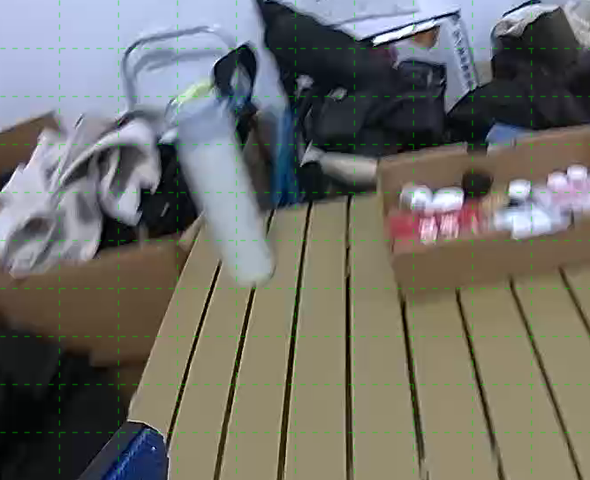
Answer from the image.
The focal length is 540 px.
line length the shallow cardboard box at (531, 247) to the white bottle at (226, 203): 32.8 cm
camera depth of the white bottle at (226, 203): 60.0 cm
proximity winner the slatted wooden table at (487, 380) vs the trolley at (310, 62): the slatted wooden table
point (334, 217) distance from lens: 74.5 cm
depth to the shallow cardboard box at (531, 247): 51.0 cm
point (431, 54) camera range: 108.5 cm
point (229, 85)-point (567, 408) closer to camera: point (567, 408)
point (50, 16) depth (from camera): 119.5 cm
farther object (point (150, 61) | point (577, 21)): point (150, 61)
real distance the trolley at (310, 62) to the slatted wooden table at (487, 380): 72.6 cm
